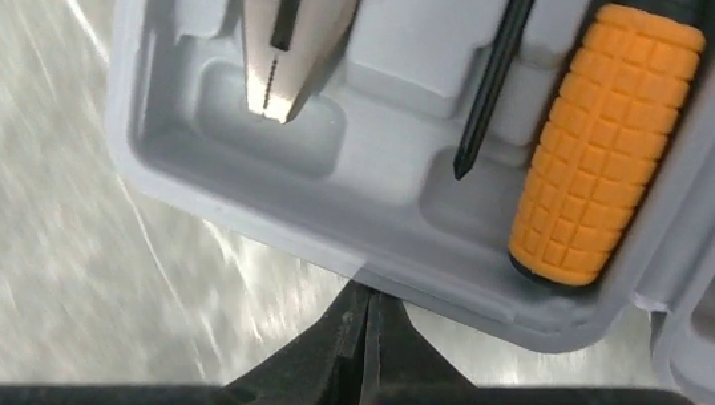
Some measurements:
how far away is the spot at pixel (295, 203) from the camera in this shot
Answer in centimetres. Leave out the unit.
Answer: 12.9
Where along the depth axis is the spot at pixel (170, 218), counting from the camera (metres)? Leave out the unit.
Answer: 0.166
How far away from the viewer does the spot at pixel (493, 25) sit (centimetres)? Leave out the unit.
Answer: 10.8
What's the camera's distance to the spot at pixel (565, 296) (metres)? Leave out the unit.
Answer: 0.114
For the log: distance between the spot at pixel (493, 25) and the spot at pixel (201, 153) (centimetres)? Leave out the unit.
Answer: 7.2
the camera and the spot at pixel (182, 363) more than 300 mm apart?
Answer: no
